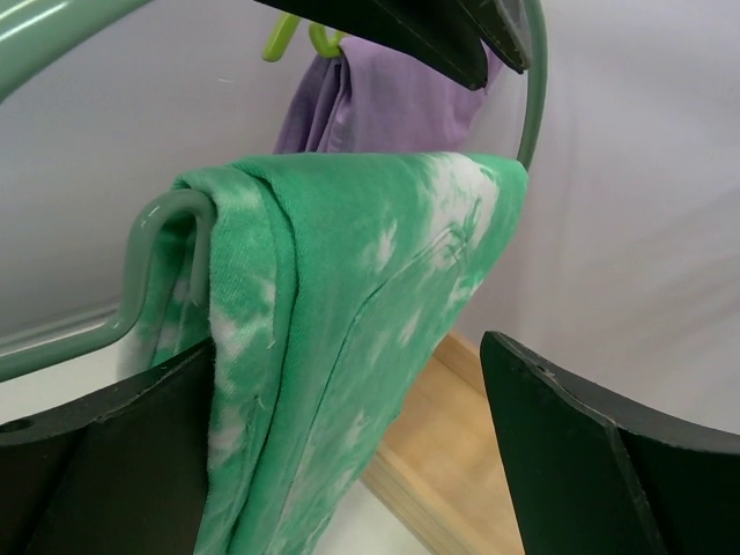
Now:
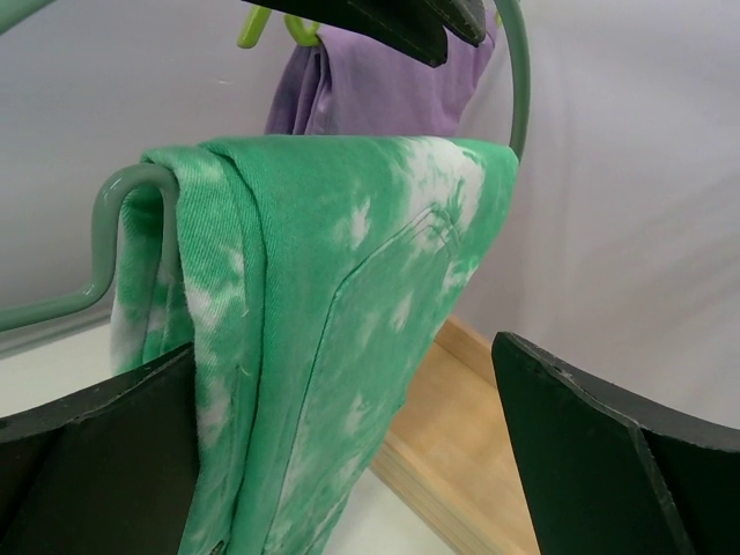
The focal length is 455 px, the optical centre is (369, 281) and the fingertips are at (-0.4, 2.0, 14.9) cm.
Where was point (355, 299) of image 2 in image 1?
[371, 321]
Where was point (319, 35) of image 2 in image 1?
[341, 46]
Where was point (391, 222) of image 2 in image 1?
[413, 244]
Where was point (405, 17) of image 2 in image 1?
[451, 37]
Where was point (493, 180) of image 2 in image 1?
[505, 198]
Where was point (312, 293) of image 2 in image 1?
[335, 319]
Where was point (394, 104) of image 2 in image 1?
[409, 113]
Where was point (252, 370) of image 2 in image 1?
[271, 400]
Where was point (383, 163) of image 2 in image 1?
[410, 184]
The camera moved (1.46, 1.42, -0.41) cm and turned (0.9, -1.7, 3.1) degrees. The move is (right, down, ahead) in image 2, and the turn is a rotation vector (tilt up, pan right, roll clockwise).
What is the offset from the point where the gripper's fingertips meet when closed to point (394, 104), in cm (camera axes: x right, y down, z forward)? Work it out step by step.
In image 1: (409, 113)
Lens distortion: small
Without the rotation = (409, 113) rotated by (-0.9, 1.7, -3.1) degrees = (413, 118)
Shift in x = 413 − 394 = 19 px
Pixels from centre = 413 − 369 = 44 px
Depth = (focal length × move right − pixels from centre × move ahead) / shift = (455 × 1.46 − 44 × (-0.41)) / 19 = (664.3 − (-18.04)) / 19 = 682.34 / 19 = 35.9 cm
Right of the camera = (x − centre x) × depth / focal length = (394 − 369) × 35.9 / 455 = 2.0 cm
Down from the camera = (y − centre y) × depth / focal length = (104 − 281) × 35.9 / 455 = -14.0 cm
Offset = (right, down, depth) − fingertips = (2.0, -14.0, 35.9) − (-0.4, 2.0, 14.9) = (2.4, -16.0, 21.0) cm
Between the fingers? no
